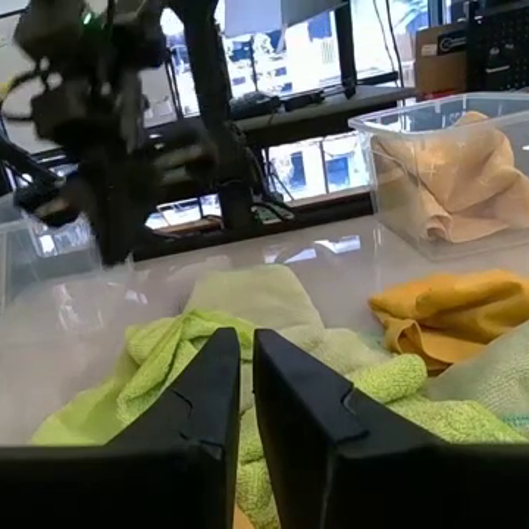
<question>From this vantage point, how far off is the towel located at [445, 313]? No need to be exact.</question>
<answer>36 cm</answer>
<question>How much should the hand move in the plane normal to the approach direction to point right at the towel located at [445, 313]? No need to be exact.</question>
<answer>right: 17 cm, down: 11 cm</answer>
